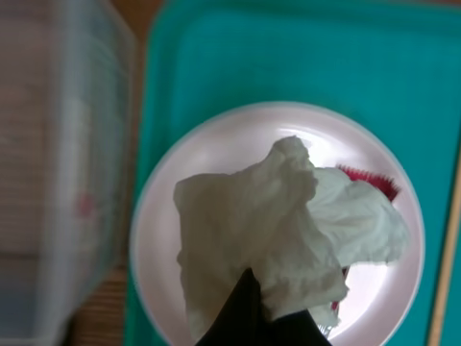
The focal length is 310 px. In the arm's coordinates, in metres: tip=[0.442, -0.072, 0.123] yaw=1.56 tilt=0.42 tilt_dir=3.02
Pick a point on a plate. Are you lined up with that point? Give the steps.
Plate: at (237, 130)
Where the gripper would land: (255, 216)
Offset right in the picture ≈ -0.012 m
Offset up in the picture ≈ 0.057 m
Picture right, in the arm's axes = (cos(yaw), sin(yaw)) = (cos(1.56), sin(1.56)) = (0.011, 1.000)
Picture up, in the arm's axes = (-sin(yaw), cos(yaw)) = (-1.000, 0.011)
Move = offset right × picture right + offset up × picture up = -0.012 × (0.011, 1.000) + 0.057 × (-1.000, 0.011) = (-0.057, -0.011) m
New position = tip + move = (0.442, -0.072) + (-0.057, -0.011) = (0.385, -0.083) m
Length of the move = √((-0.057)² + (-0.011)²) = 0.058 m
Lined up (within 0.02 m)? 0.058 ≥ 0.02, so no
